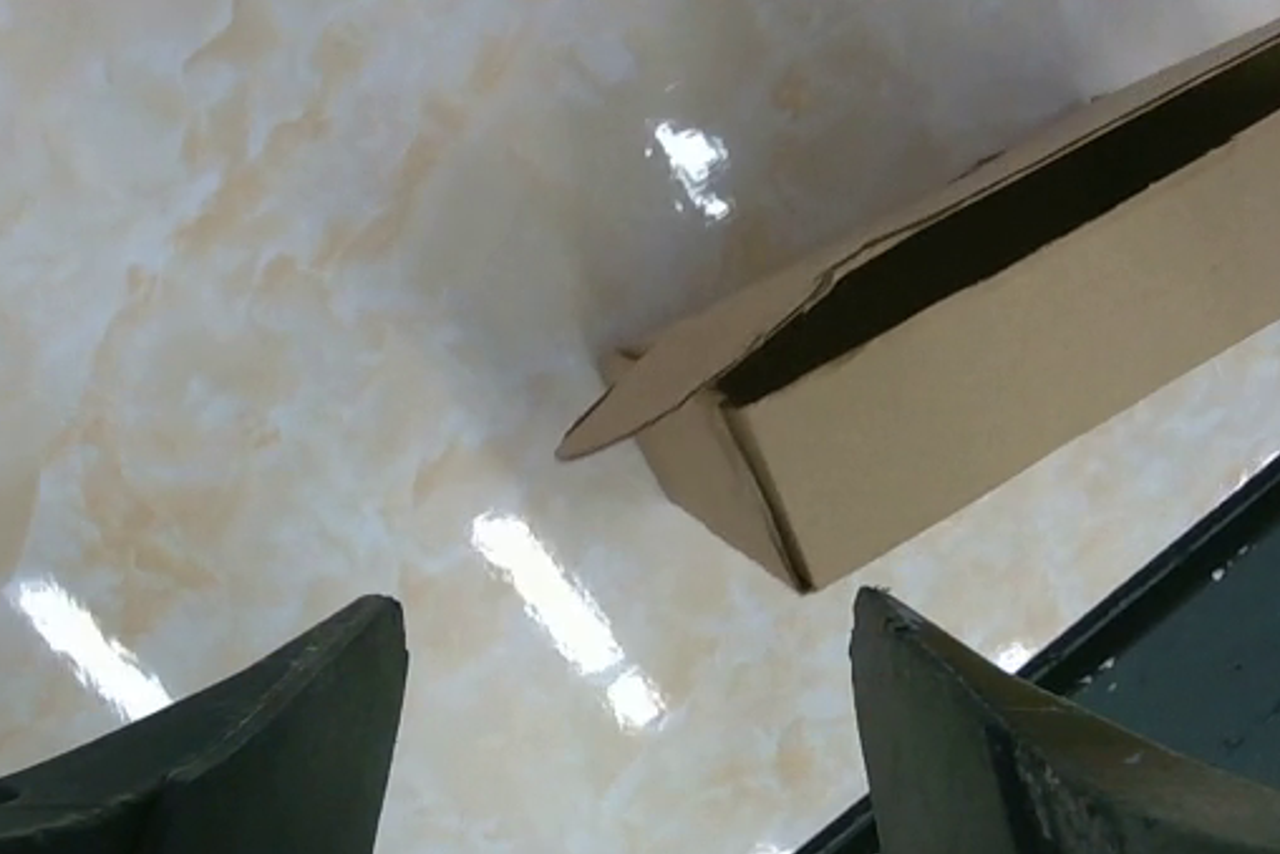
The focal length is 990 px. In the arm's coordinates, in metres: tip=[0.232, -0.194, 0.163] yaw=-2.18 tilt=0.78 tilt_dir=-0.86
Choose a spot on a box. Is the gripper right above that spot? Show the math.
Box: pixel (847, 401)
Spot straight below the gripper: (511, 500)
Offset right in the picture ≈ 0.061 m
Offset up in the picture ≈ 0.031 m
Picture right, in the arm's axes = (cos(yaw), sin(yaw)) = (cos(-2.18), sin(-2.18)) = (-0.572, -0.820)
Picture up, in the arm's axes = (-sin(yaw), cos(yaw)) = (0.820, -0.572)
Move = offset right · picture right + offset up · picture up = 0.061 · (-0.572, -0.820) + 0.031 · (0.820, -0.572) = (-0.009, -0.068) m
Target = tip + move = (0.232, -0.194) + (-0.009, -0.068) = (0.223, -0.262) m
Length of the move = √((-0.009)² + (-0.068)²) = 0.069 m
Lined up (within 0.02 m)? 0.069 ≥ 0.02, so no
